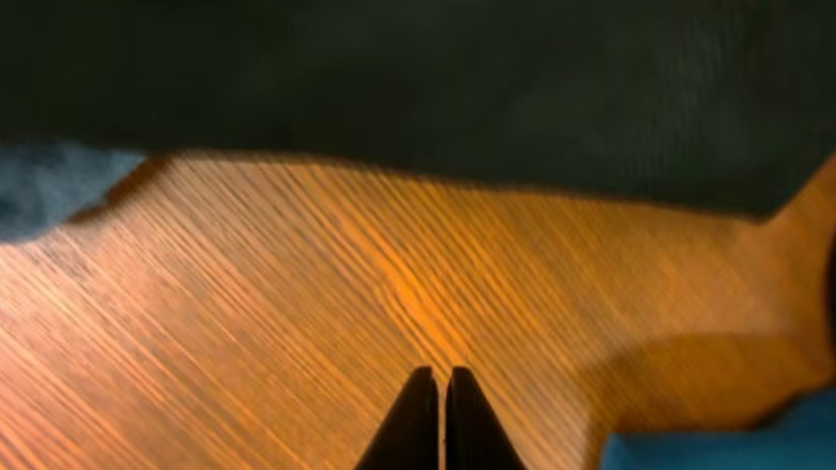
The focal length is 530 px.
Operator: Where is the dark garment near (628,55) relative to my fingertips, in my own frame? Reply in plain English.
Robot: Looks like 35 millimeters to the right, 55 millimeters up and 30 millimeters forward.
